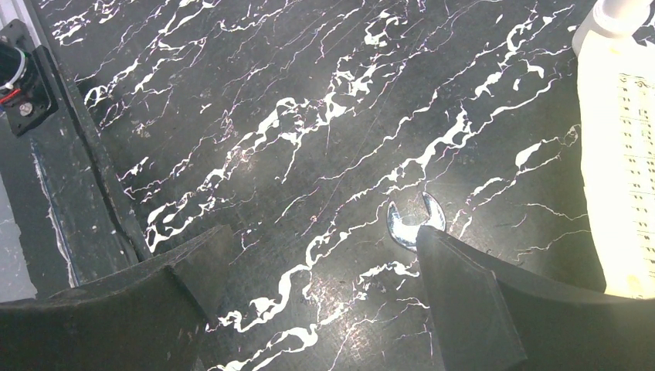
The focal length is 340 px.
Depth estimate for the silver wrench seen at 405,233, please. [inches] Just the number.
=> 11.1
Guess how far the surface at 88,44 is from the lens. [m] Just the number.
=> 0.452
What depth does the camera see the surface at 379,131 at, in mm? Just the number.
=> 312
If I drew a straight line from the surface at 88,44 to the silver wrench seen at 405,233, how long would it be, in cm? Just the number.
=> 48.8
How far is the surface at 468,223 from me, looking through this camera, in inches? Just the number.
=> 10.8
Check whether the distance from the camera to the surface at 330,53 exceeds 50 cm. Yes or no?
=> No
